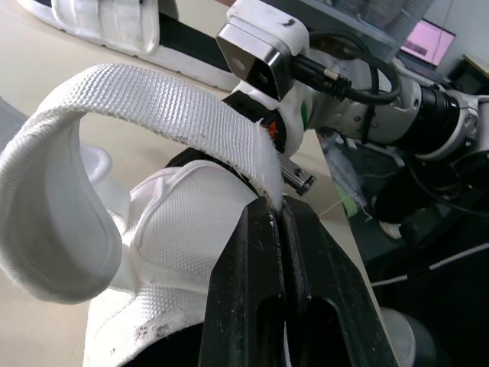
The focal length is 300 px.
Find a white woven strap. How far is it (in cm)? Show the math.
Pixel: (123, 24)
Endpoints: (63, 26), (158, 26)
Size in the image = 158 - 63 = 95 px
Actual size: about 10.0 cm
Distance = focal length * actual size / size in the image = 300 * 10.0 / 95 = 31.6 cm
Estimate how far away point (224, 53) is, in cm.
17.4
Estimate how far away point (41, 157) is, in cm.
6.5
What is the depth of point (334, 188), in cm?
33.6
